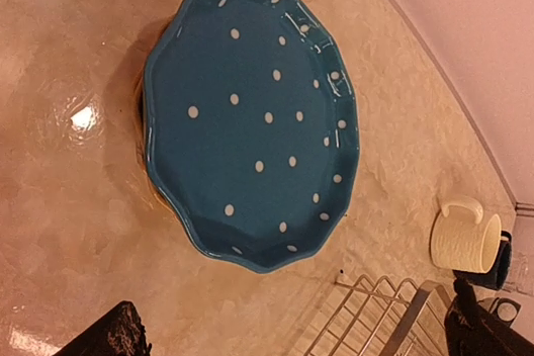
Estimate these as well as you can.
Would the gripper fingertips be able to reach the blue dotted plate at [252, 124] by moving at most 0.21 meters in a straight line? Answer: Yes
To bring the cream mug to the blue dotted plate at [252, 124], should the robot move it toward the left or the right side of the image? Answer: Left
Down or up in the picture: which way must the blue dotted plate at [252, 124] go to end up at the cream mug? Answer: Down
